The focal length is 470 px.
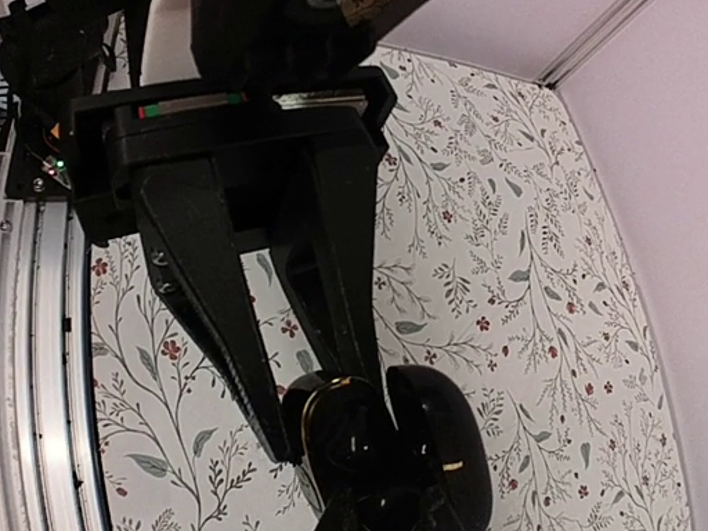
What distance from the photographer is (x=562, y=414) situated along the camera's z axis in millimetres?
482

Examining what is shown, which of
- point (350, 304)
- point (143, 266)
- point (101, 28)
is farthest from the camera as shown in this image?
point (143, 266)

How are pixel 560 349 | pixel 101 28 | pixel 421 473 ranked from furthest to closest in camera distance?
pixel 560 349 → pixel 101 28 → pixel 421 473

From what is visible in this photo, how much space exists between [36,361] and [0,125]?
0.235 metres

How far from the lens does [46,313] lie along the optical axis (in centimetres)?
32.4

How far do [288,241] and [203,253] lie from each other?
45 mm

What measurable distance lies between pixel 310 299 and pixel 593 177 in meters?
0.686

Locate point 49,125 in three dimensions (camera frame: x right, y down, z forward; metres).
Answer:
(-0.274, -0.124, 0.349)

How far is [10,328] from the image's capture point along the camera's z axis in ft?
1.005

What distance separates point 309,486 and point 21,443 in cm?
30.7

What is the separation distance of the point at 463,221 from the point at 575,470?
0.318 meters

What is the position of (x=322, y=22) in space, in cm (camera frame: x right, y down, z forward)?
(-0.6, -4.1, 7.2)

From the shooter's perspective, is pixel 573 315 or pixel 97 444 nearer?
pixel 97 444

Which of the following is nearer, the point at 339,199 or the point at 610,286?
the point at 339,199

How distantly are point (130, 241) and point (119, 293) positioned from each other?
0.158 ft

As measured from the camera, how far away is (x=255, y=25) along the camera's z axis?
0.068 metres

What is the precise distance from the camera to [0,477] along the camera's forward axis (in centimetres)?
26.1

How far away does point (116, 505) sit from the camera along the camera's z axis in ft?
0.963

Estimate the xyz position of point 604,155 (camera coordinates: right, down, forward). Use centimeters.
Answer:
(41.7, -18.4, 69.6)

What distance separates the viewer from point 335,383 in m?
0.106

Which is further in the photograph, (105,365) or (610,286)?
(610,286)

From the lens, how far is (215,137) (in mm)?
110

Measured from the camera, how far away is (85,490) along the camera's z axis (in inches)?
11.34
